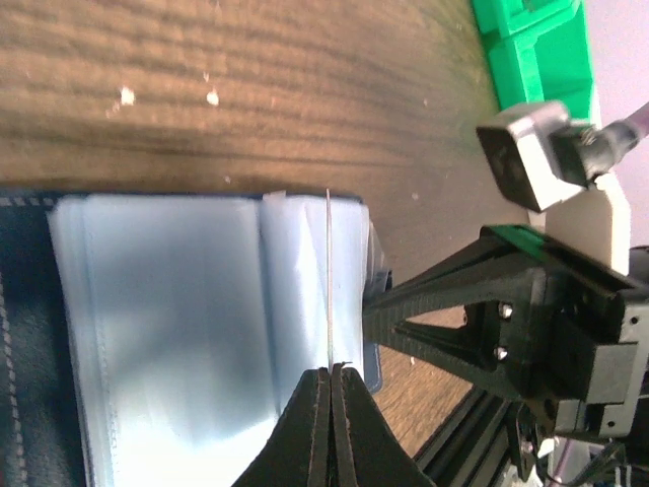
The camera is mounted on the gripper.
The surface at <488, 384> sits 18.0cm from the camera.
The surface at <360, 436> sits 6.1cm from the camera.
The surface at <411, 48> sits 28.4cm from the camera.
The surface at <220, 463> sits 12.9cm from the camera.
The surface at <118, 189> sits 11.9cm from the camera.
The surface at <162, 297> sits 11.6cm from the camera.
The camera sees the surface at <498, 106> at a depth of 44.4cm.
